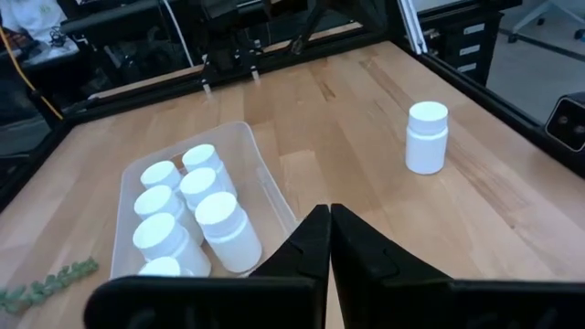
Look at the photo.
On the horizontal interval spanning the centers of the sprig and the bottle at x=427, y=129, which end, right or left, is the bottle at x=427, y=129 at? right
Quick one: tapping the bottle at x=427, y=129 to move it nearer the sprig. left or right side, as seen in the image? right
